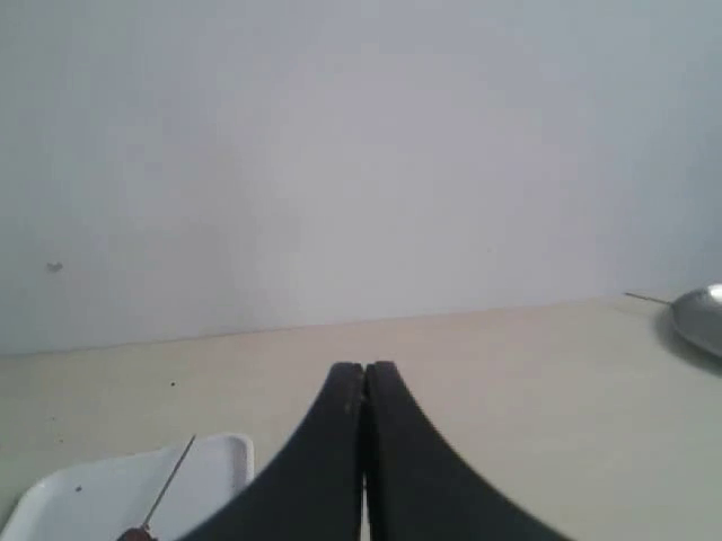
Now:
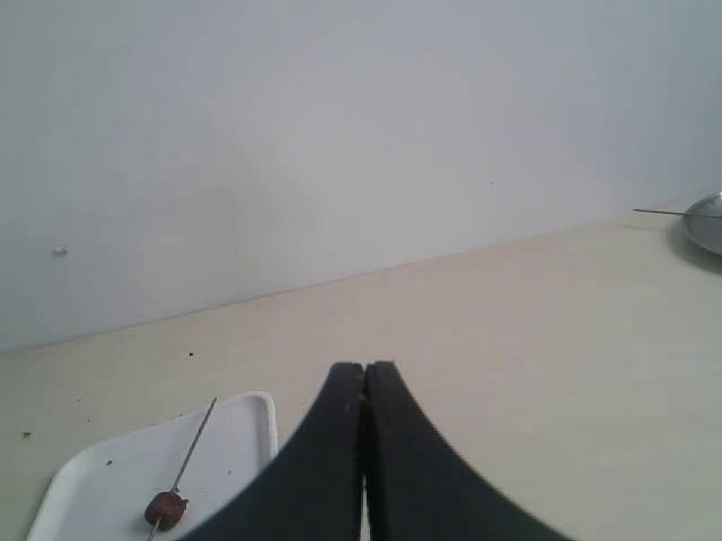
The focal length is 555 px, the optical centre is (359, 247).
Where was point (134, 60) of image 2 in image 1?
[161, 89]
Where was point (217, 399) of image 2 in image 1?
[196, 436]
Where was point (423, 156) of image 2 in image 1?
[428, 215]
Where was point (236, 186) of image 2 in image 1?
[241, 221]
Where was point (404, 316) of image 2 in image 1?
hidden
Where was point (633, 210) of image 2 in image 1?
[624, 293]
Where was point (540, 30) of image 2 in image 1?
[554, 113]
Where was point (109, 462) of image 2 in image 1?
[79, 489]
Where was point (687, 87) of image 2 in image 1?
[686, 183]
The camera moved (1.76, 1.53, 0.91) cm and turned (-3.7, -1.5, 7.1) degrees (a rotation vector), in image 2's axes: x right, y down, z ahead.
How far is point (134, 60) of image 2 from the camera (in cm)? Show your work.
Same point in image 1: (161, 89)
Lens distortion: small
With the camera's turn undone = (161, 89) rotated by (3.7, 1.5, -7.1) degrees = (153, 77)
Parallax in x = 153 - 134 = 19 px
Pixels from centre = 153 - 359 = -206 px
Depth = (focal length * move right - pixels from centre * move ahead) / parallax = (555 * 1.76 - (-206) * 0.91) / 19 = (976.8 - (-187.46)) / 19 = 1164.26 / 19 = 61.3 cm
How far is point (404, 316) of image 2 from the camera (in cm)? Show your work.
Same point in image 1: hidden, so can't triangulate
Estimated depth: about 59.6 cm
